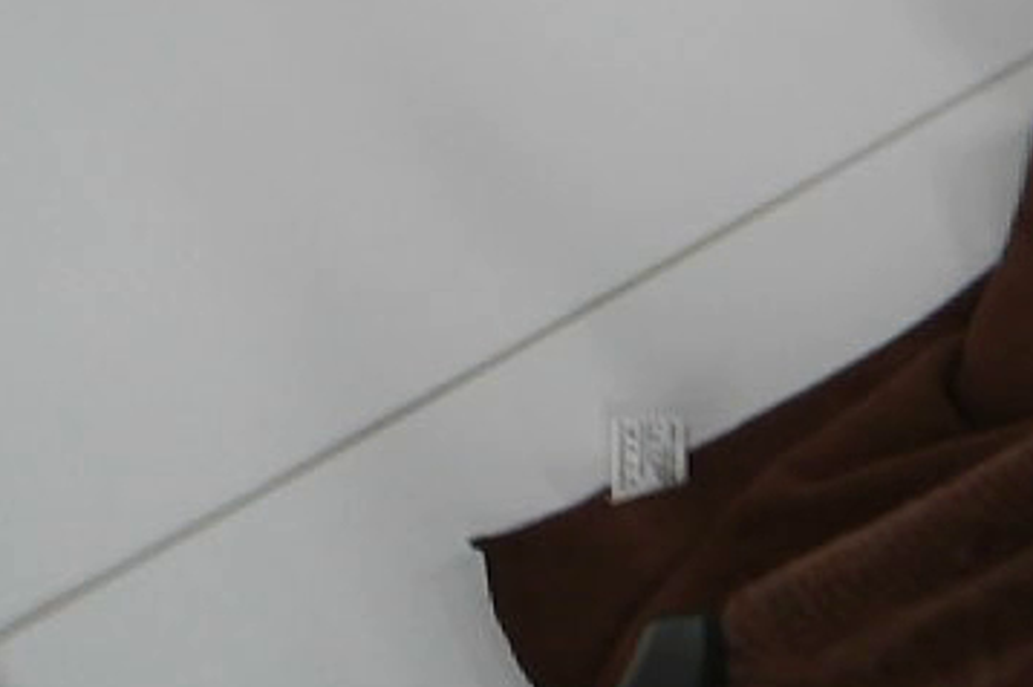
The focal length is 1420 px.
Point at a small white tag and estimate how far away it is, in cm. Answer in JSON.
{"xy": [650, 437], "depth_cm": 51.8}
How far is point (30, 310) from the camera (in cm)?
54.6
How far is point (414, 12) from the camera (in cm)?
59.5
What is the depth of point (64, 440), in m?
0.524
